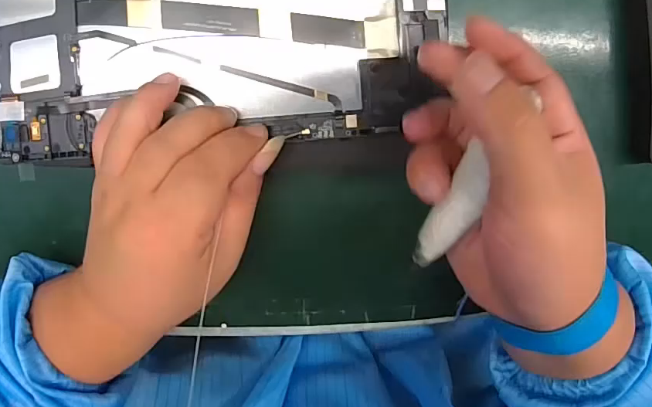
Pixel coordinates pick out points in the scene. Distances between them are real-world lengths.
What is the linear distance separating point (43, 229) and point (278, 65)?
0.17 meters

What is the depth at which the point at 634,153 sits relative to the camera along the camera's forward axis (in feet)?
0.85

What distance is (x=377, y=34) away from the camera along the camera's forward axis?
21.0cm

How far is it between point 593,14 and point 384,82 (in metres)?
0.15

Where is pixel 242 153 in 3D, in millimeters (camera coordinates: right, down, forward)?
(-34, -20, 192)

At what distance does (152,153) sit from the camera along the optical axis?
0.18 meters

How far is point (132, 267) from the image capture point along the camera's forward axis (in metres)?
0.18

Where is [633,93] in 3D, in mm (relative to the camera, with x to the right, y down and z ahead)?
(196, -61, 248)

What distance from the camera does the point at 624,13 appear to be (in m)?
0.23

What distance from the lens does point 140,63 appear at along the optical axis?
0.21m

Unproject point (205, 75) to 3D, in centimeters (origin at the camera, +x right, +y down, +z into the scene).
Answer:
(-5.6, -6.0, 21.2)

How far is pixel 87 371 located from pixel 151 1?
0.603 feet

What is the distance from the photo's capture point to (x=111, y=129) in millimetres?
187

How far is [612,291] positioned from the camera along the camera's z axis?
0.17m

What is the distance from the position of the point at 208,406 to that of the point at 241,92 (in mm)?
155

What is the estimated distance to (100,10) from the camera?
19.9 cm
